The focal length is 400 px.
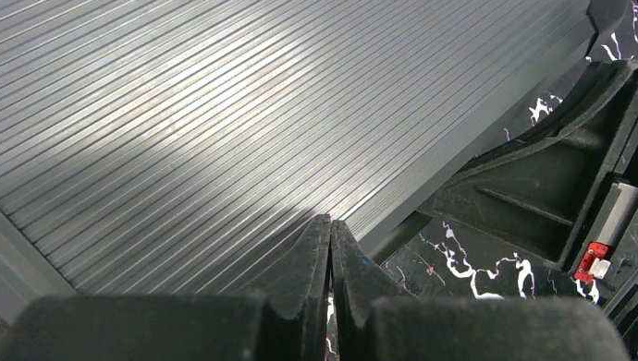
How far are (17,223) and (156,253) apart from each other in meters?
0.038

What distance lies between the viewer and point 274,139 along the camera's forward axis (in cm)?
14.5

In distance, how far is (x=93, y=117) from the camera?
124mm

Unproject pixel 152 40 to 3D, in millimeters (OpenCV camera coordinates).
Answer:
(-53, -45, 130)

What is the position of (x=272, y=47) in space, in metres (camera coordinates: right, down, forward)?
(-0.017, -0.048, 0.145)

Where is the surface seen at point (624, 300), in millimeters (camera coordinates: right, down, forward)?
(316, 124, 395)

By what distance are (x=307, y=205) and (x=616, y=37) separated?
1.308ft

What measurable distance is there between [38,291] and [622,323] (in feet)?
1.622

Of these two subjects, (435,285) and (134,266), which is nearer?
(134,266)

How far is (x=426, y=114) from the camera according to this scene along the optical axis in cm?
17.1

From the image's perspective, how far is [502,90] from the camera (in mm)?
187

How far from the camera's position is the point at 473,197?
20.1 cm

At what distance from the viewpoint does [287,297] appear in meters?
0.077

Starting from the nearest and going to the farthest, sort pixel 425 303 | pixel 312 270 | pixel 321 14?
pixel 425 303, pixel 312 270, pixel 321 14

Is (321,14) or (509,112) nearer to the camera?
(321,14)

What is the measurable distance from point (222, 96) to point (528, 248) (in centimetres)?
16.0

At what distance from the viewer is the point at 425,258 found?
0.291 metres

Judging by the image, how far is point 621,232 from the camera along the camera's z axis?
169 millimetres

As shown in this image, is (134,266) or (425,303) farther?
(134,266)

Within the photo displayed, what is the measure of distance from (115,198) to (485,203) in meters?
0.166

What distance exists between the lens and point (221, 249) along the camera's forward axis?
138 millimetres

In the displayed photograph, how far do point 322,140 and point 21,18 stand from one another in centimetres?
9.9

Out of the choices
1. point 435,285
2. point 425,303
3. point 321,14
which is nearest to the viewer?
point 425,303
